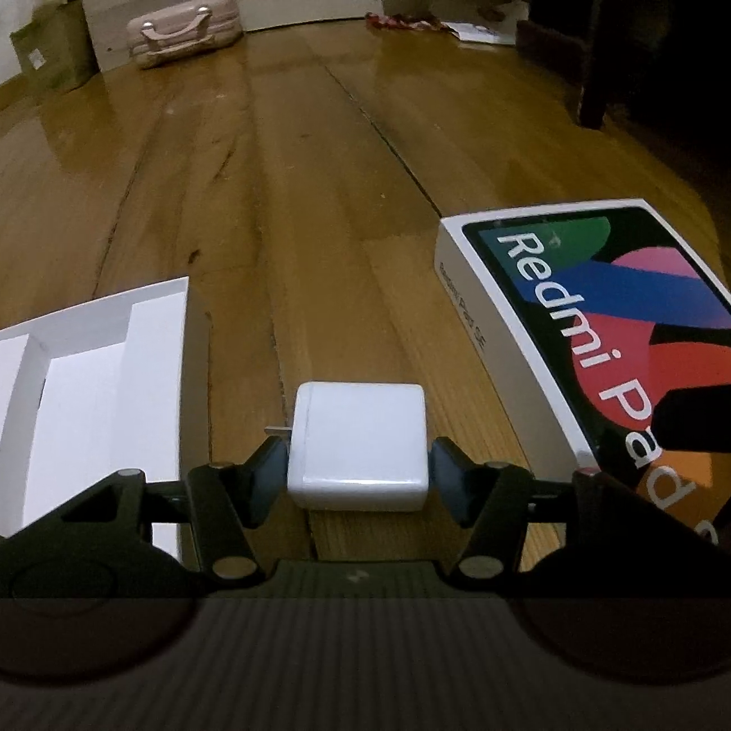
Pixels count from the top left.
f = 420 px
A grasp on the white charger at (358, 452) requires a jaw opening of about 4.9 centimetres.
Measured point to point, the white Redmi Pad box at (71, 397) and the white charger at (358, 452) are 18.0 centimetres apart.
